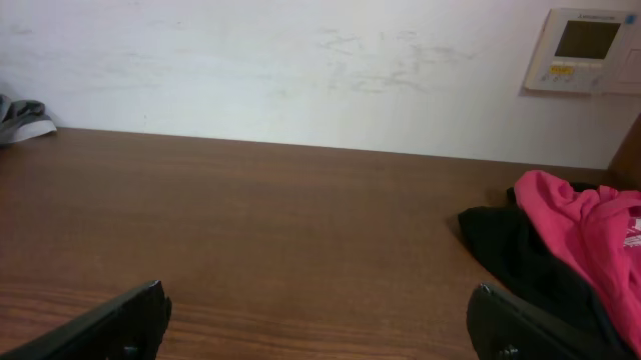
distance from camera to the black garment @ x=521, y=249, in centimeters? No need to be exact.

35 centimeters

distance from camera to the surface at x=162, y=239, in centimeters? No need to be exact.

37 centimeters

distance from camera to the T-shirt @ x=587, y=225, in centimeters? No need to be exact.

36 centimeters

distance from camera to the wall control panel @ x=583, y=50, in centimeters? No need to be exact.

52 centimeters

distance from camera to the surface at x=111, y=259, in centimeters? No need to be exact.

34 centimeters

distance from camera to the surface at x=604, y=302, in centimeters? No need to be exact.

30 centimeters

